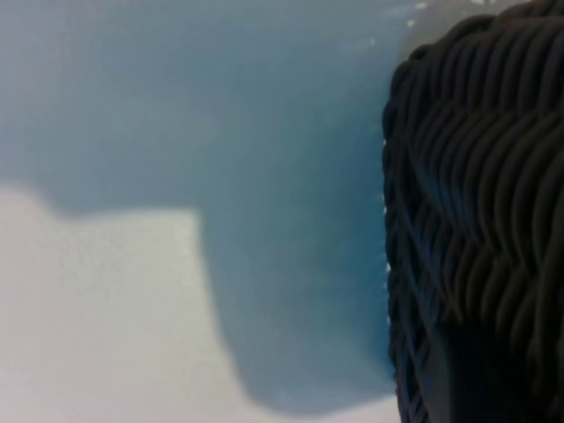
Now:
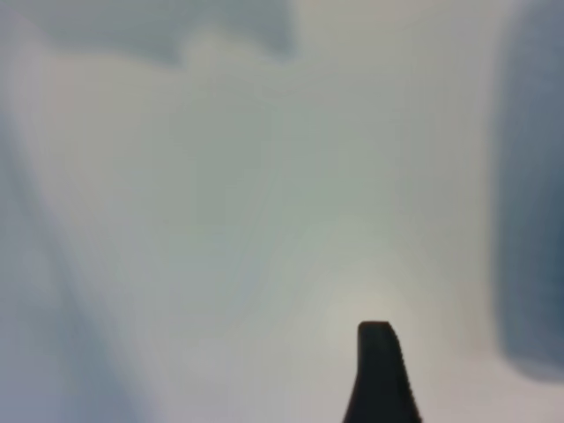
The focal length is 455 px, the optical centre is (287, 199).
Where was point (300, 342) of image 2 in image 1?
out of view
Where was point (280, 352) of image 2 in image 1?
out of view
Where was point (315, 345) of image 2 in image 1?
out of view
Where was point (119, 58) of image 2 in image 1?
out of view
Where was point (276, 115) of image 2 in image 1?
out of view
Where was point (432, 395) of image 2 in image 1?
out of view
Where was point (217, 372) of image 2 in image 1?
out of view
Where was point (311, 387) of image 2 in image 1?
out of view
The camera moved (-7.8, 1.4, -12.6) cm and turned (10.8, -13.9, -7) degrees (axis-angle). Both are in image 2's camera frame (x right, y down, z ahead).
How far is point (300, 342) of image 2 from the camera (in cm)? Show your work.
Same point in image 1: out of view, so can't triangulate
Estimated depth ≈ 27.6 cm
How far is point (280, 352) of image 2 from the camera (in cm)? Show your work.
Same point in image 1: out of view, so can't triangulate
Estimated depth ≈ 27.6 cm
